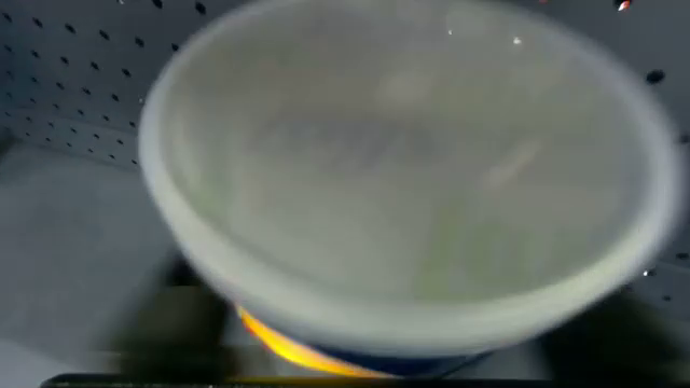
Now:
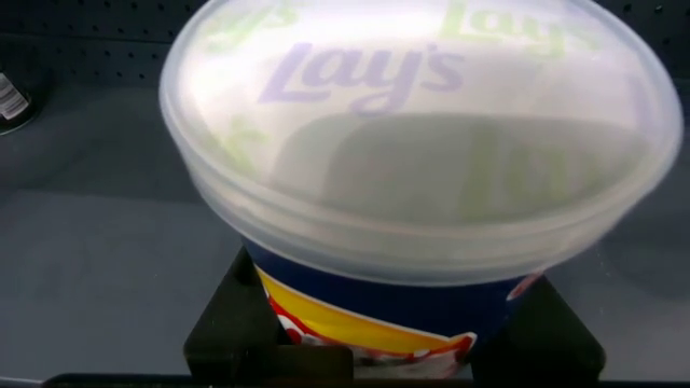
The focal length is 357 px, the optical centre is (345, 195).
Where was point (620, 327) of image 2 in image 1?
out of view
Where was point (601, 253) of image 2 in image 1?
out of view
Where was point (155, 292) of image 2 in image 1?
out of view
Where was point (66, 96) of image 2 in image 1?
[17, 160]
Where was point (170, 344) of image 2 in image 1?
out of view
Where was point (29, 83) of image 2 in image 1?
out of view
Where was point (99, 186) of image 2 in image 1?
out of view
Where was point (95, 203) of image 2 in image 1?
out of view
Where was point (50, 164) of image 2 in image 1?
out of view
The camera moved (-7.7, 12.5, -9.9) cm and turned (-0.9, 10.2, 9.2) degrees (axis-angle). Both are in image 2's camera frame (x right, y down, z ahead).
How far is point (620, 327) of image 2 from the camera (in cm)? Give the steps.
In image 1: out of view, so can't triangulate
Depth ~ 24.0 cm
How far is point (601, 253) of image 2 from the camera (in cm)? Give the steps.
In image 1: out of view, so can't triangulate
Depth ~ 27.9 cm
